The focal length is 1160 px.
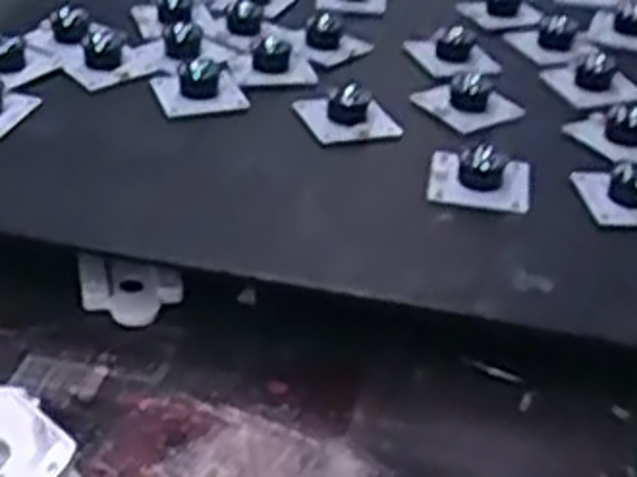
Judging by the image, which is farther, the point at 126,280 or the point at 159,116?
the point at 159,116

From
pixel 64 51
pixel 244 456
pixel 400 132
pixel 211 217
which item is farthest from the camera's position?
pixel 64 51

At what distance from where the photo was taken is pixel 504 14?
70.4 cm

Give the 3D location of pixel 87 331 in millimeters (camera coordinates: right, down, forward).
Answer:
(-99, 40, 491)

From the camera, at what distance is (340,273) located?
46.2 cm

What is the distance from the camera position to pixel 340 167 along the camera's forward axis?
1.787 ft

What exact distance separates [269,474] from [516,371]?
114 mm

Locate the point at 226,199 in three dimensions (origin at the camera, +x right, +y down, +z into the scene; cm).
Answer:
(-4.0, -1.7, 50.6)

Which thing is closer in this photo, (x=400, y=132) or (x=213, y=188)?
(x=213, y=188)

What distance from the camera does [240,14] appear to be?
0.67 metres

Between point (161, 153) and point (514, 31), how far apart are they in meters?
0.26

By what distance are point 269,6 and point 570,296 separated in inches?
12.97

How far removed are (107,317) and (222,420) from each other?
83 mm

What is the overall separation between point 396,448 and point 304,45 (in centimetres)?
28.9

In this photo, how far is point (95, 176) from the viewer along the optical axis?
0.52m

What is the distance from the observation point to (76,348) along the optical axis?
1.577 ft

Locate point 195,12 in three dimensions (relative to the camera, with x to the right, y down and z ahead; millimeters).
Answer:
(-74, -136, 698)

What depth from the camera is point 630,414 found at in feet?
1.51

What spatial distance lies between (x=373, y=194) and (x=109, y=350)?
136mm

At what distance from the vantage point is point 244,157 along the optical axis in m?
0.54

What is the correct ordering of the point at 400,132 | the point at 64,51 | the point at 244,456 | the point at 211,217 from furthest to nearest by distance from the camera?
the point at 64,51
the point at 400,132
the point at 211,217
the point at 244,456

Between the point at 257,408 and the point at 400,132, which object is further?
the point at 400,132

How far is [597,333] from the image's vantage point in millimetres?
451
